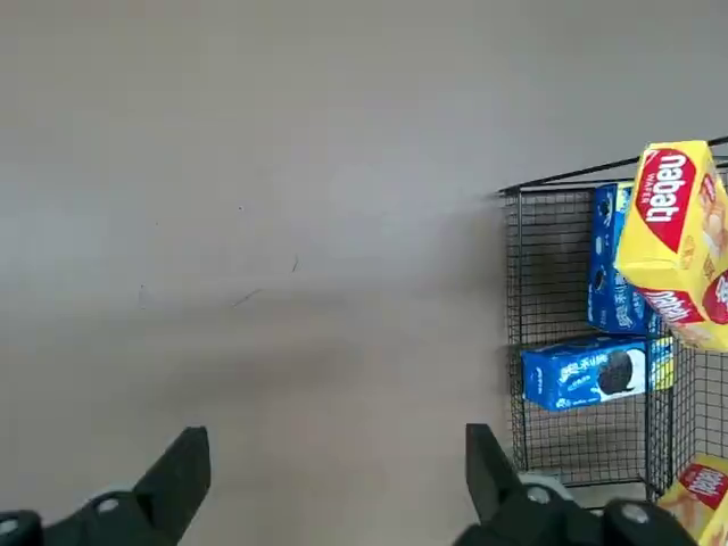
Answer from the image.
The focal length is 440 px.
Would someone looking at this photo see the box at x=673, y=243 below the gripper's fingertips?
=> No.
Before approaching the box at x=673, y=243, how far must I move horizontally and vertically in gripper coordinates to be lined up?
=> 198 mm to the right, 60 mm up.
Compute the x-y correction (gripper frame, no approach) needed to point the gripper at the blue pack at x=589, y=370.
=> 250 mm to the right, 85 mm down.
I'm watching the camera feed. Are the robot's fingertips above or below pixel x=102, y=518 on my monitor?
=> Above.
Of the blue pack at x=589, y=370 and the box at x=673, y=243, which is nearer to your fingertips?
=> The box.
